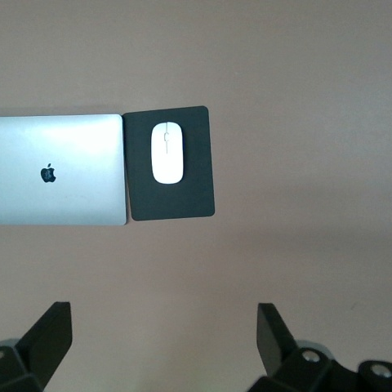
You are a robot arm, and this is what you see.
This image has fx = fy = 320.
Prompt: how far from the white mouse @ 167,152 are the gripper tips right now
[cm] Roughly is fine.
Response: About 45 cm.

